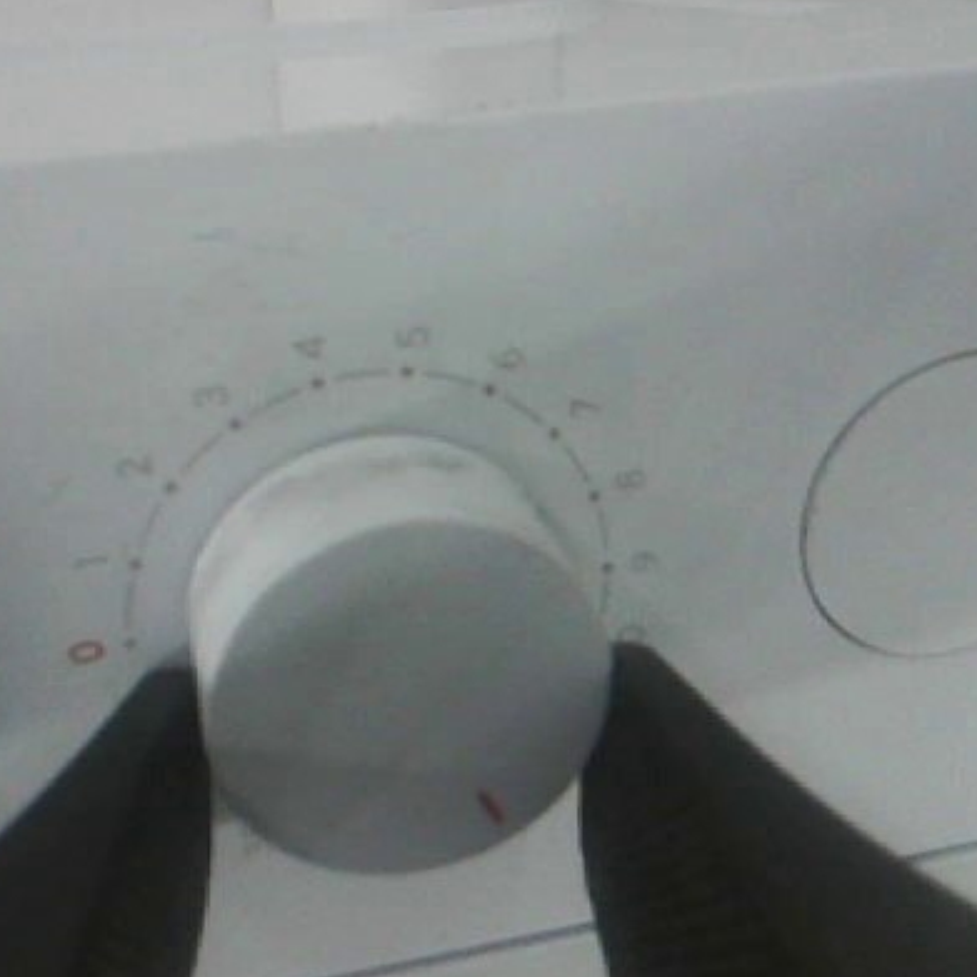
**In 'from the camera, the round button at column 955, row 505 is on the ___ of the white numbered dial', which option is correct, left or right?**
right

**Turn this photo 90° to the right: does the white numbered dial end up above or below the round button at column 955, row 505?**
above

